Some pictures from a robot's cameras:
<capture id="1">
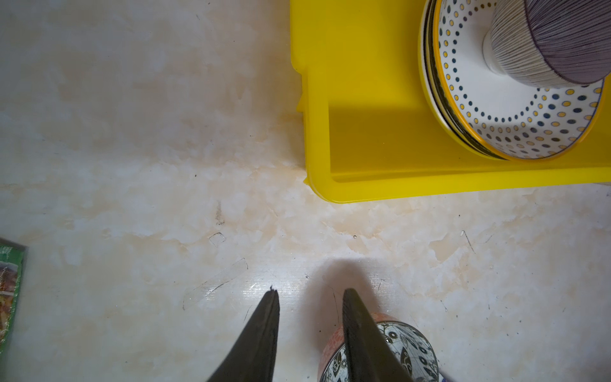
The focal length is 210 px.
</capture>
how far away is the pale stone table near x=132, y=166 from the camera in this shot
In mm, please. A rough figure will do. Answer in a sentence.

Measured from the camera, the pale stone table near x=132, y=166 is 192 millimetres away.

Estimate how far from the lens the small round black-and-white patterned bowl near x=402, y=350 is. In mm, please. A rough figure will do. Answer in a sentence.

The estimated depth of the small round black-and-white patterned bowl near x=402, y=350 from the camera is 216 millimetres.

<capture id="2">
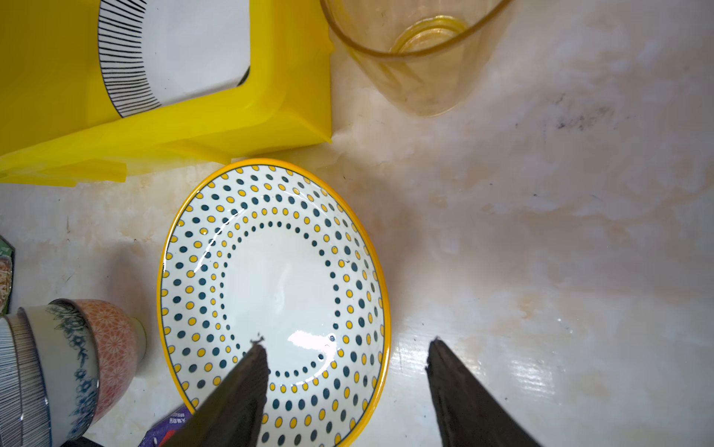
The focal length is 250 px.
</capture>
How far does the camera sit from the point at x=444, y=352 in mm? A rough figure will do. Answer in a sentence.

Seen from the camera, the point at x=444, y=352 lies at a depth of 83 millimetres.

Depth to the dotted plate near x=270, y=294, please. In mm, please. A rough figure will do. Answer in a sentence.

Along the camera's viewing axis, the dotted plate near x=270, y=294 is 219 millimetres out.

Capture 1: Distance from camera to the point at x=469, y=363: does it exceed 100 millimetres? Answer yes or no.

Yes.

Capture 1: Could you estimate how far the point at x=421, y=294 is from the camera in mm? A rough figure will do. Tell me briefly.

The point at x=421, y=294 sits 259 millimetres from the camera.

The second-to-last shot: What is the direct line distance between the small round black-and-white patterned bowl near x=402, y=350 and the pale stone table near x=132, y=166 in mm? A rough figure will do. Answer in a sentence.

The segment joining the small round black-and-white patterned bowl near x=402, y=350 and the pale stone table near x=132, y=166 has a length of 307 millimetres.

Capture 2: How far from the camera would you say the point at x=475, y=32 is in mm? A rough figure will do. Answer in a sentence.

Seen from the camera, the point at x=475, y=32 lies at a depth of 83 millimetres.

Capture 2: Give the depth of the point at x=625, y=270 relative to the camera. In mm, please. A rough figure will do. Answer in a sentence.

The estimated depth of the point at x=625, y=270 from the camera is 138 millimetres.

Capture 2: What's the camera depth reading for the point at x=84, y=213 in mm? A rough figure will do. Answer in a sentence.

The estimated depth of the point at x=84, y=213 from the camera is 327 millimetres.

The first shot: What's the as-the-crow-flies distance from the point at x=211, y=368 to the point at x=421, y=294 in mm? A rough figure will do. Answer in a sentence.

Between the point at x=211, y=368 and the point at x=421, y=294, the distance is 242 millimetres.

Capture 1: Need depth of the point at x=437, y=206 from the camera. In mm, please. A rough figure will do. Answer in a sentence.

The point at x=437, y=206 appears at a camera distance of 259 millimetres.

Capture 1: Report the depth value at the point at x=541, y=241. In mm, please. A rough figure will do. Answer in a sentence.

The range from the camera to the point at x=541, y=241 is 296 millimetres.

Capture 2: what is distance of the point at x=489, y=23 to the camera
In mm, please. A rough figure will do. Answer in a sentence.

Looking through the camera, the point at x=489, y=23 is about 83 millimetres away.

